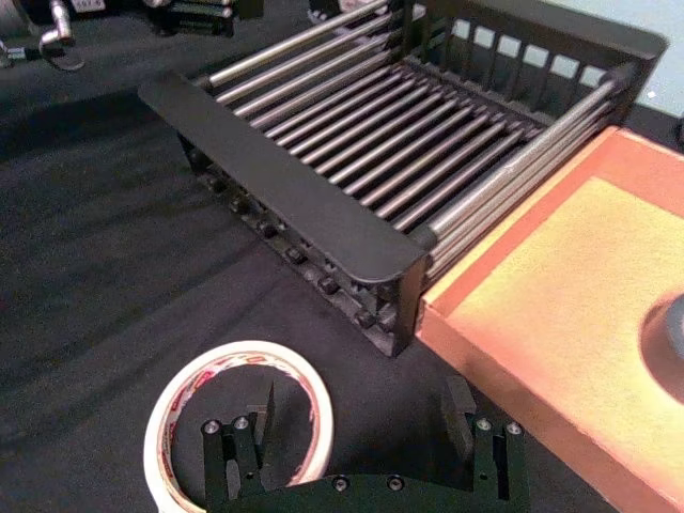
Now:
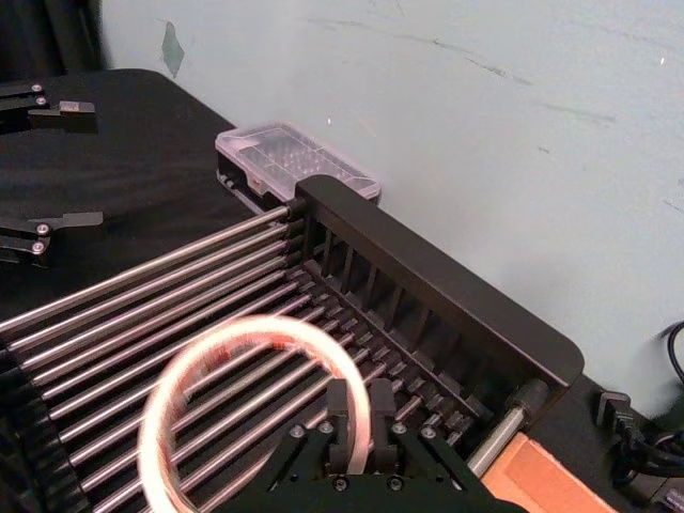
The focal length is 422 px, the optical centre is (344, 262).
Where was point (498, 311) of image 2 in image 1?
[587, 24]
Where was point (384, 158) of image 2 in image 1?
out of view
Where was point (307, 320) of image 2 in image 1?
[414, 96]
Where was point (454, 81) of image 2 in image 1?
out of view
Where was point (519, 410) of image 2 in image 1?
[610, 83]
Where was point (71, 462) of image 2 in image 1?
hidden
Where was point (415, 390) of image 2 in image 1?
[514, 129]
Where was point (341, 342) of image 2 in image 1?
[444, 107]
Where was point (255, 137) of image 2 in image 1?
out of view
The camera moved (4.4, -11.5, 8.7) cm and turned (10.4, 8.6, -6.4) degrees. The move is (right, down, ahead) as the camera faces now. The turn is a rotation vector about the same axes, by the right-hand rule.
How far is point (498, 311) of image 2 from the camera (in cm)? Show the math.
Match in image 1: (587, 24)
Lens distortion: small
With the camera's turn undone = (587, 24) rotated by (-10.4, -8.6, 6.4) degrees = (512, 149)
Shift in y = 149 - 311 = -162 px
Pixels from centre = 149 - 262 = -113 px
Depth = (focal length * move down - pixels from centre * move ahead) / shift = (422 * (-11.5) - (-113) * 8.7) / (-162) = (-4853 - (-983.1)) / (-162) = -3869.9 / (-162) = 23.9 cm
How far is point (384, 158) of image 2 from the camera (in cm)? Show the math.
Match in image 1: out of view, so can't triangulate
Estimated depth ~ 39.0 cm
